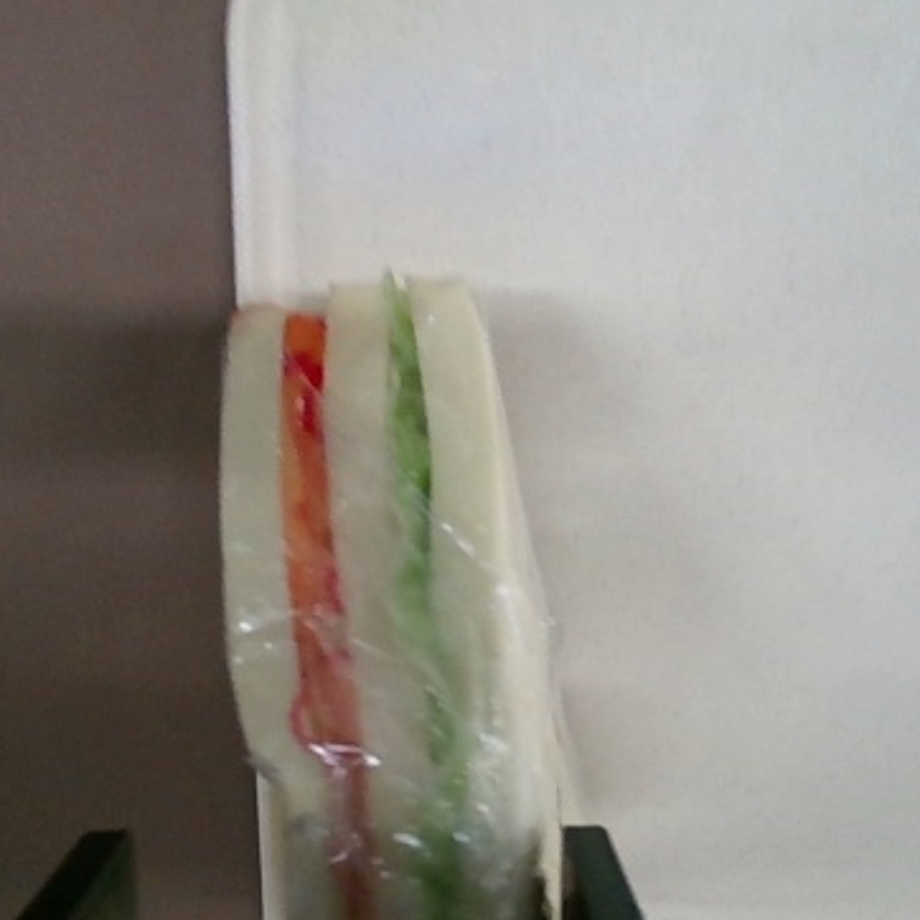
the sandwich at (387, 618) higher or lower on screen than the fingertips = higher
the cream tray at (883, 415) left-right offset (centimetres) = 9.9 right
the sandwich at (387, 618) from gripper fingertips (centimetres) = 4.6
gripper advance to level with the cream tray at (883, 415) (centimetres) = 6.1
